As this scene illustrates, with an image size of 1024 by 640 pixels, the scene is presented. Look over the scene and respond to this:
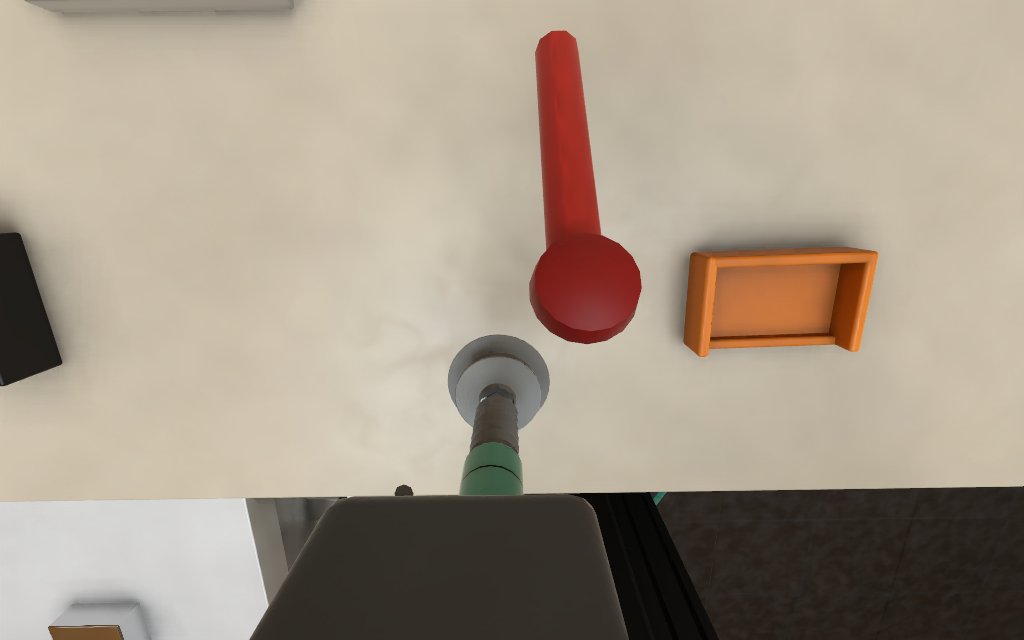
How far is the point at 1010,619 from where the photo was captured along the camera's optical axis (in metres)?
1.445

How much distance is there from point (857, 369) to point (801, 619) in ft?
5.592

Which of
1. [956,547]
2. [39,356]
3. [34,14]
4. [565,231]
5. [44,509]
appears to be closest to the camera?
[565,231]

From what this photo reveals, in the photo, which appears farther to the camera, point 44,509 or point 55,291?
point 44,509

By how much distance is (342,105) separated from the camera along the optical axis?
8.80 inches

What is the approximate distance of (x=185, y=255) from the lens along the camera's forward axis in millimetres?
245

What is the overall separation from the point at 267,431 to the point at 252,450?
0.018 metres

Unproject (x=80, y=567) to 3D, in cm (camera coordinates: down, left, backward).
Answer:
(28.5, 49.6, -49.2)

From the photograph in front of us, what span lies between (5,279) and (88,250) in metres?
0.040

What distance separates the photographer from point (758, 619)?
1438 millimetres

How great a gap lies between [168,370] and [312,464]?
105mm

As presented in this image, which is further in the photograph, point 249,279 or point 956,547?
point 956,547

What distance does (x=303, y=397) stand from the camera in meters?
0.270

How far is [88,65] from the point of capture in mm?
218

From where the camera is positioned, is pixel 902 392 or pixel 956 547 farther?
pixel 956 547

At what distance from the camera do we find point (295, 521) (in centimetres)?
61.5

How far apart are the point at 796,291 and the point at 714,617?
5.398ft

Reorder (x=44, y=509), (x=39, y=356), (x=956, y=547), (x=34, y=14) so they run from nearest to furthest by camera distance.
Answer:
(x=34, y=14)
(x=39, y=356)
(x=44, y=509)
(x=956, y=547)

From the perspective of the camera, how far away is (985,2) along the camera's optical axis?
0.696ft

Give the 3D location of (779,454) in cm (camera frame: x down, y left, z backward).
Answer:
(8.9, -17.7, -28.3)

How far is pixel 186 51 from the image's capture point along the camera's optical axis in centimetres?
21.6

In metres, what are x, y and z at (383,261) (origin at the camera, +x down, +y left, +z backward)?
(-0.034, 0.074, -0.246)

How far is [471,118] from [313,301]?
0.138 m
